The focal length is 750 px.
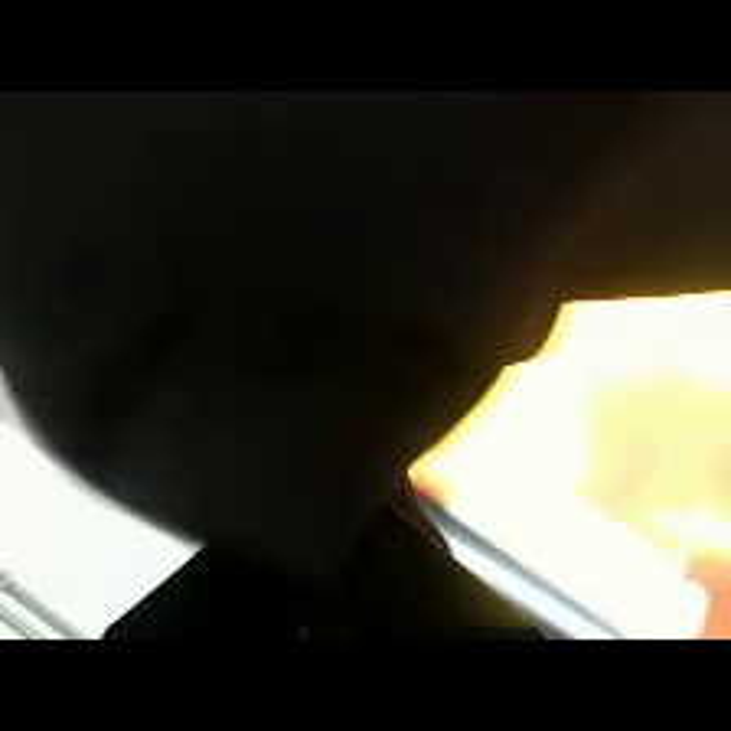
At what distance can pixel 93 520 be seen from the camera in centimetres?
32.9

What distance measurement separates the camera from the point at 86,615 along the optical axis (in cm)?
35.6

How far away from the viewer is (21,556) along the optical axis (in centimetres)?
36.4

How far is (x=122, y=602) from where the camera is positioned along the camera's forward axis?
340 millimetres

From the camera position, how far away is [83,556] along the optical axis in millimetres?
341

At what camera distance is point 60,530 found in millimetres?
342

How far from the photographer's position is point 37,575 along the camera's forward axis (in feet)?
1.19

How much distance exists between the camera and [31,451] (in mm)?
332
